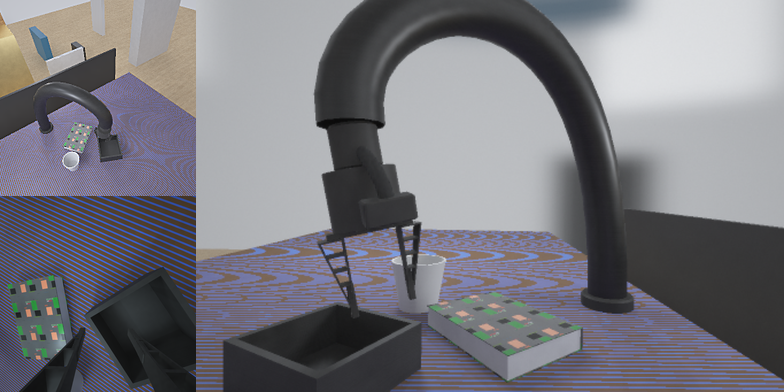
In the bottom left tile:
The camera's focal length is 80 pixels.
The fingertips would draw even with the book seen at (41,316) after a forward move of 2.6 inches.
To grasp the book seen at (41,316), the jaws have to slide left.
